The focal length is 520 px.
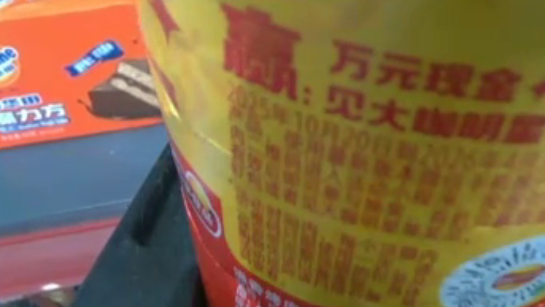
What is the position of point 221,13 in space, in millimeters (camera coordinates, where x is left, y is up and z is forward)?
(4, 12, 44)

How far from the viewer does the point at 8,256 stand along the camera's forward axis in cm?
33.2

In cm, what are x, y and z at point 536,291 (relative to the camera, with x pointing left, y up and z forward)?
(-3.3, -1.7, 6.4)

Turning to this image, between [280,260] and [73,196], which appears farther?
[73,196]

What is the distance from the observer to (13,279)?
0.341 metres

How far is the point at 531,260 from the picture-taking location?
2.25 inches

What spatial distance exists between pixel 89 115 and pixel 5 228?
0.086 metres

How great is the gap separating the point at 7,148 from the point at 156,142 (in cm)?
10.3

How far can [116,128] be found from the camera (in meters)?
0.369

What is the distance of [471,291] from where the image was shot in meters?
0.060

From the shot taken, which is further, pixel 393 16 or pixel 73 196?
pixel 73 196

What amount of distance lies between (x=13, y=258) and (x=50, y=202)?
3.9 cm

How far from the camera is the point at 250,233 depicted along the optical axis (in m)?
0.062

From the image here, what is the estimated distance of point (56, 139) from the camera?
1.206ft

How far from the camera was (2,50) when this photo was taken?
0.313m

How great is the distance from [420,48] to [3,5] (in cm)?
32.9

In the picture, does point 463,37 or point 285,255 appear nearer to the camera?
point 463,37

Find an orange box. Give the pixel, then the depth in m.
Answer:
[37,66], 0.324 m
